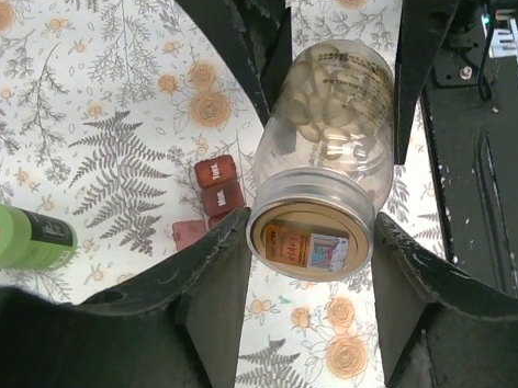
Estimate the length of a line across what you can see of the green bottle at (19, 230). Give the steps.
Physical size ~ 4.9 cm
Edges: (18, 267), (20, 208)
Size in pixels = sqrt((20 - 18)**2 + (267 - 208)**2) = 59 px
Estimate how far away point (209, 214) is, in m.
0.41
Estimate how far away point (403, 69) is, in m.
0.16
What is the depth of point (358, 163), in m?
0.14
